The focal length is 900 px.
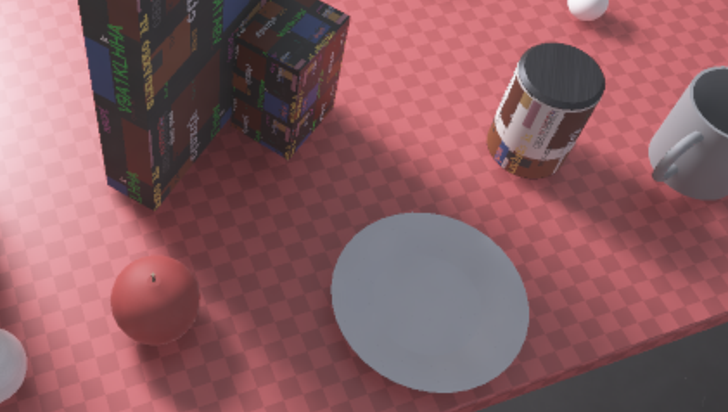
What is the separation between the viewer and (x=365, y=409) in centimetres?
70.1

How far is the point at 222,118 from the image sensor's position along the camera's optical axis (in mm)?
811

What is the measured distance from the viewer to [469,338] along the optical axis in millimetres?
743

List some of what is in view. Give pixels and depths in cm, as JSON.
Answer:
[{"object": "box", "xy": [287, 70], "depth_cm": 71.8}, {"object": "plate", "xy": [429, 302], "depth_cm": 75.5}, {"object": "can", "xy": [545, 109], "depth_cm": 75.9}]

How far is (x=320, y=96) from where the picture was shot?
79.7 centimetres

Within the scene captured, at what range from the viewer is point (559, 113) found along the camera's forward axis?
2.488ft

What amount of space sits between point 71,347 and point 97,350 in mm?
21

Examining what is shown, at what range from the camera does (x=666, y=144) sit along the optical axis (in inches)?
33.29

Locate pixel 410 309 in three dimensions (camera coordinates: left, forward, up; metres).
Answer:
(-0.037, 0.749, -0.084)

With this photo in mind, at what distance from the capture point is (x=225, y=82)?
0.774m

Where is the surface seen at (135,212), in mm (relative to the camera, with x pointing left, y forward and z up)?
(198, 762, -5)

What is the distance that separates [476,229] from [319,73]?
0.190 meters

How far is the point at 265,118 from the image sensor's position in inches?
30.92

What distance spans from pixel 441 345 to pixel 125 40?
34.7 centimetres
